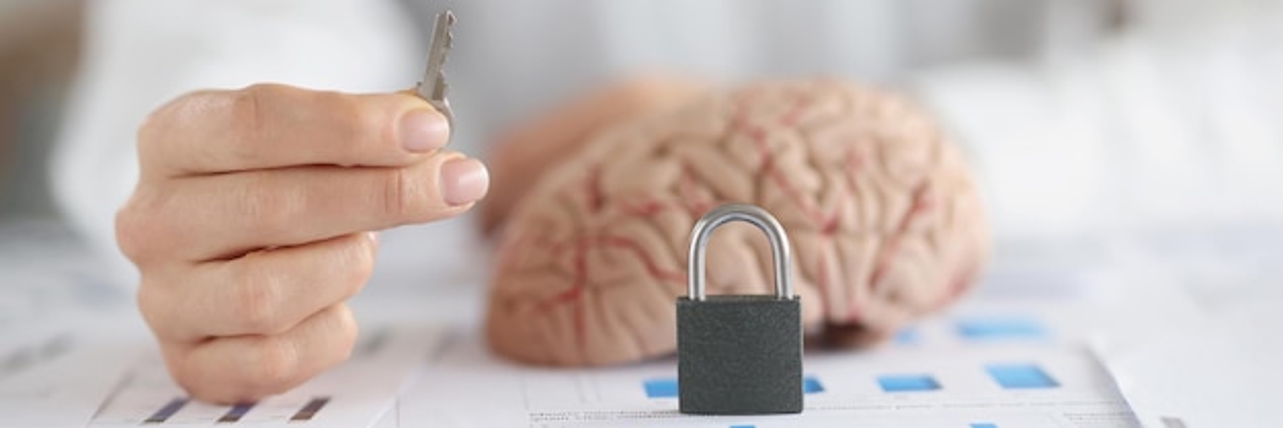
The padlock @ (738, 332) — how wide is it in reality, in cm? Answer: 3.4 centimeters
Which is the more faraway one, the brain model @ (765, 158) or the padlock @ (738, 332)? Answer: the brain model
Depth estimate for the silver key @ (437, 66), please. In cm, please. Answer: 64.1 centimeters
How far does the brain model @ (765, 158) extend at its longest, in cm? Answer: 15.7 centimeters
